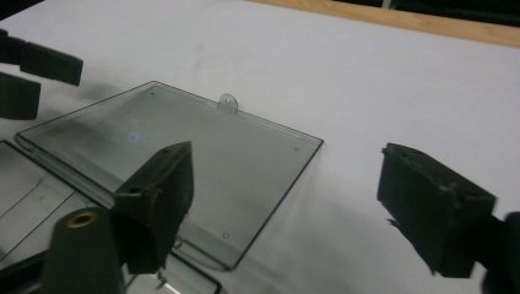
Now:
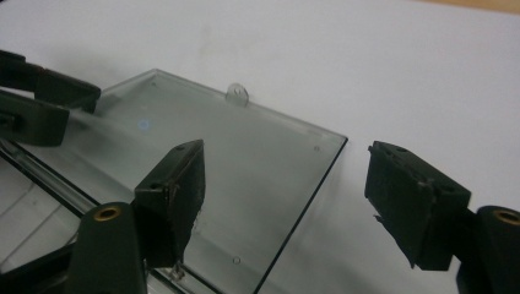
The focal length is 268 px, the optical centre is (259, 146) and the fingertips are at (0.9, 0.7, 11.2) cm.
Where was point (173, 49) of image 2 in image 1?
[170, 63]
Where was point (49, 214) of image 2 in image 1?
[55, 208]
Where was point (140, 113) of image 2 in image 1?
[139, 120]
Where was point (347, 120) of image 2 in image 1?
[328, 128]
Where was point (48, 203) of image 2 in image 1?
[55, 197]
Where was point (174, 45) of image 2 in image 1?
[172, 60]
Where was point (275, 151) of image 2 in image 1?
[260, 152]
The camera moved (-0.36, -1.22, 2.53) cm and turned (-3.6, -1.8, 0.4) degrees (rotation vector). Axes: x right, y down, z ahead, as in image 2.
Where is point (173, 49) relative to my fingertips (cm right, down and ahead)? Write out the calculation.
Match in image 1: (170, 63)
Lens distortion: small
With the camera's turn undone = (170, 63) rotated by (3.6, 1.8, -0.4) degrees = (177, 46)
Disparity in x = 177 - 173 = 4 px, too small to triangulate
Depth by eye ≈ 26.8 cm
Right of the camera = (x - centre x) * depth / focal length = (173 - 259) * 26.8 / 268 = -8.6 cm
Down from the camera = (y - centre y) * depth / focal length = (49 - 146) * 26.8 / 268 = -9.7 cm
Offset = (right, down, depth) - fingertips = (-8.6, -9.7, 26.8) - (0.9, 0.7, 11.2) = (-9.5, -10.4, 15.6) cm
Would closing now pinch that exact spot? no
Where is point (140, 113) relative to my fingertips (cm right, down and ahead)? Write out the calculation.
Match in image 1: (139, 120)
Lens distortion: small
With the camera's turn undone = (139, 120) rotated by (3.6, 1.8, -0.4) degrees = (148, 104)
Disparity in y = 104 - 113 = -9 px, too small to triangulate
Depth by eye ≈ 22.0 cm
Right of the camera ≈ -9.9 cm
Down from the camera ≈ -2.8 cm
Offset = (right, down, depth) - fingertips = (-9.9, -2.8, 22.0) - (0.9, 0.7, 11.2) = (-10.8, -3.5, 10.8) cm
Would closing now pinch that exact spot? no
